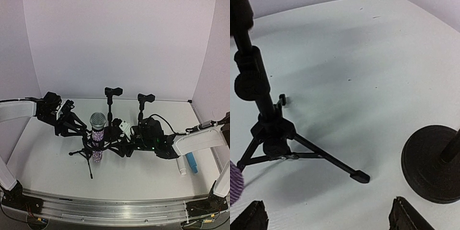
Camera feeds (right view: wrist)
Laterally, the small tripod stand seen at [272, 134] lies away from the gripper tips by 5.1 cm to the left.
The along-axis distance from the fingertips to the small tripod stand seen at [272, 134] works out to 10.2 cm.
